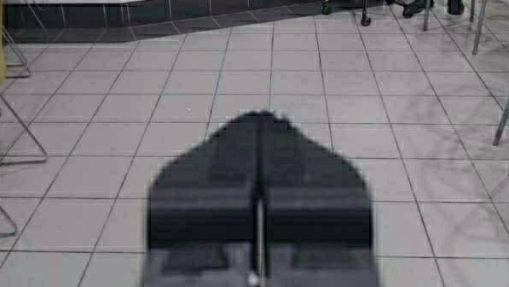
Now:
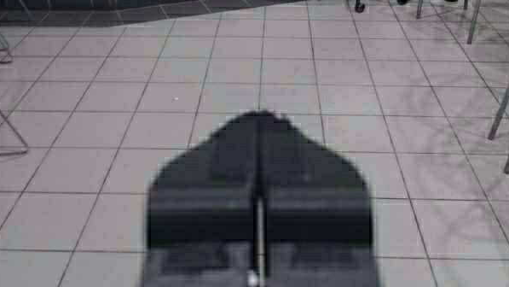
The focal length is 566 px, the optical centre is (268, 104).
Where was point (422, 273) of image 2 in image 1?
[429, 272]
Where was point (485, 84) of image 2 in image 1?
[490, 93]
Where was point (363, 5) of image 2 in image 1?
[369, 19]
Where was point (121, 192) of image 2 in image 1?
[137, 198]
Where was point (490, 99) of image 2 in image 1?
[495, 107]
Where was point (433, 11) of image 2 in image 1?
[439, 24]
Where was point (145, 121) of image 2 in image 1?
[159, 131]
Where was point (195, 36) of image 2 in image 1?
[206, 50]
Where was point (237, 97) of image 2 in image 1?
[248, 108]
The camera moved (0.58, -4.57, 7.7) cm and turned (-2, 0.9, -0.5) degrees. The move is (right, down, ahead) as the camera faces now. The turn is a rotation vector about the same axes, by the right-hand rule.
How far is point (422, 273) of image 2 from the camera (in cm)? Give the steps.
Same point in image 1: (429, 272)
Lens distortion: small
With the camera's turn undone = (429, 272) rotated by (2, -0.9, 0.5) degrees = (417, 251)
Disparity in y = 251 - 273 = -22 px
Pixels from centre = 251 - 104 = 147 px
Depth = (focal length · move down - pixels from centre · move ahead) / disparity = (566 · (-4.57) - 147 · 7.7) / (-22) = (-2586.62 - 1131.9) / (-22) = -3718.52 / (-22) = 169.0 cm
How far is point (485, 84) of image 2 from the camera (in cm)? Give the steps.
Same point in image 1: (490, 93)
Lens distortion: small
With the camera's turn undone = (490, 93) rotated by (2, -0.9, 0.5) degrees = (480, 75)
Disparity in y = 75 - 84 = -9 px, too small to triangulate
Depth by eye ≈ 270.5 cm
